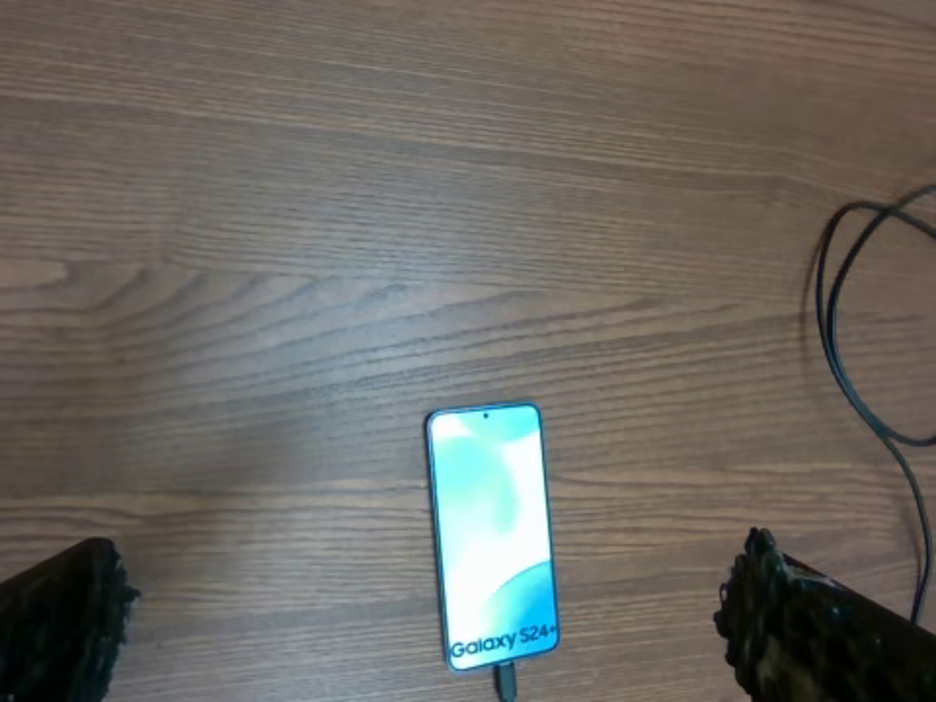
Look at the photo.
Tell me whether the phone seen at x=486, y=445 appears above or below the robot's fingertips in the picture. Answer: above
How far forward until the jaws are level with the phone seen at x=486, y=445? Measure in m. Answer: 0.259
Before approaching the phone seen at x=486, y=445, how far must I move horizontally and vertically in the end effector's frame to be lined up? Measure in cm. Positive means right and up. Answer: [+3.1, -15.4]
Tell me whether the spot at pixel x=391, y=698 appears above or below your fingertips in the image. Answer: below
